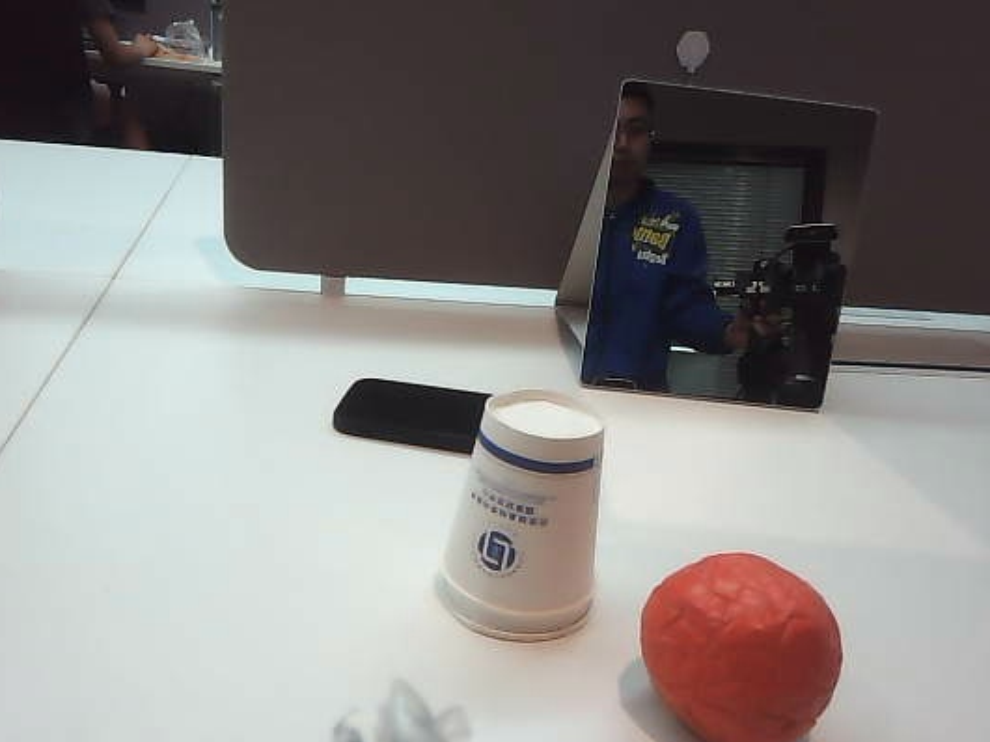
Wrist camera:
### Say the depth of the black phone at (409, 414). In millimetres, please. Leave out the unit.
565

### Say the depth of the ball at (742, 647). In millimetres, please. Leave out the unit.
305

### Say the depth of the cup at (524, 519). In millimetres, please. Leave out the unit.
363

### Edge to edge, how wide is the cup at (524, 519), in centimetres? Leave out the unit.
6.1

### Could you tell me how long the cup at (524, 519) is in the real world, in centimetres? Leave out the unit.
11.4

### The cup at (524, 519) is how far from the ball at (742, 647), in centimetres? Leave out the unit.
10.2

